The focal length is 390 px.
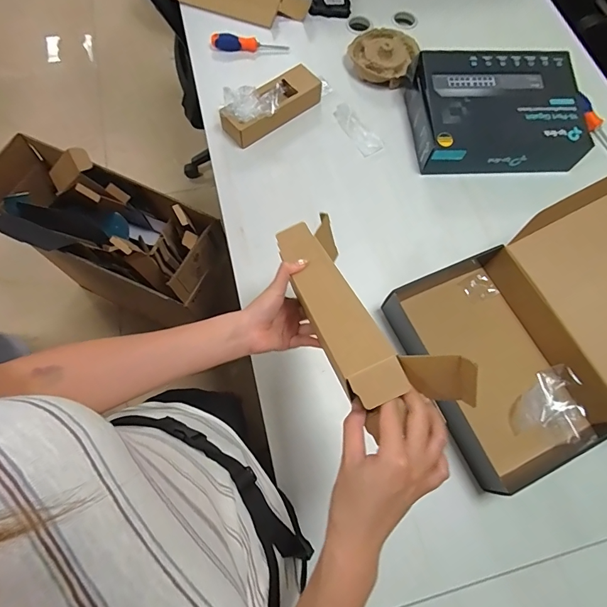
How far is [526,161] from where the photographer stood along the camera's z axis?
828mm

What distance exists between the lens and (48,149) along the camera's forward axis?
3.498 feet

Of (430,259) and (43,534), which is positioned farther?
(430,259)

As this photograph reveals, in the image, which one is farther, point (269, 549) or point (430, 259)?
point (430, 259)

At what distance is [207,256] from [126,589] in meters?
0.881

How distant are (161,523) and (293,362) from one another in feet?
1.555

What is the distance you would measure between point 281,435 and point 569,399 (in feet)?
1.607

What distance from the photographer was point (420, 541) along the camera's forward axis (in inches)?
24.16

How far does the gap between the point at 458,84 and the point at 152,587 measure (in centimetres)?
94.9

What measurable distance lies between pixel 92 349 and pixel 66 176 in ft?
3.117

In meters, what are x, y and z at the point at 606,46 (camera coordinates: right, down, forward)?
(1.057, -0.895, 1.357)

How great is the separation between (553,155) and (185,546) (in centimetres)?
95.6

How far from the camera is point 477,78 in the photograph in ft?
2.678

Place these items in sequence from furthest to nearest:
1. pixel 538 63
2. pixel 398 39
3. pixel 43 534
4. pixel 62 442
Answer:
pixel 398 39
pixel 538 63
pixel 62 442
pixel 43 534

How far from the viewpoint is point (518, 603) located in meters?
0.547

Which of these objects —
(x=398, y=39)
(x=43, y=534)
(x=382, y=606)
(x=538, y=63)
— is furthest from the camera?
(x=398, y=39)

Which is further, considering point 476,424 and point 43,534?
point 476,424

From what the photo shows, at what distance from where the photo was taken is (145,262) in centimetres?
96.2

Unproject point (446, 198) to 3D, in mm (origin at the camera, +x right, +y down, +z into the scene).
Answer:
(312, -229, 849)

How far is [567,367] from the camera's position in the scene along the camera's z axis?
2.183 ft

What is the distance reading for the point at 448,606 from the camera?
0.555 meters

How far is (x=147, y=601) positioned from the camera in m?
0.177

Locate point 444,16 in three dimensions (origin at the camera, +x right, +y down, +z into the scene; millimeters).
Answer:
(403, -822, 1113)
